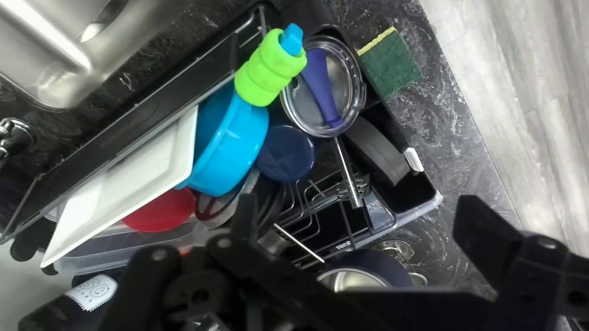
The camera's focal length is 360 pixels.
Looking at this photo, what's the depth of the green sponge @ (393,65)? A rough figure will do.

0.49m

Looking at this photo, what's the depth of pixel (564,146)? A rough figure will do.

1.99m

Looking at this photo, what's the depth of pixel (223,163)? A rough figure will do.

0.30m

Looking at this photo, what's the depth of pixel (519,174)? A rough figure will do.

2.12m

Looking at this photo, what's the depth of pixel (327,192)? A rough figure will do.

0.53m

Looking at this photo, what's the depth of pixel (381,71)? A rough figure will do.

0.49m

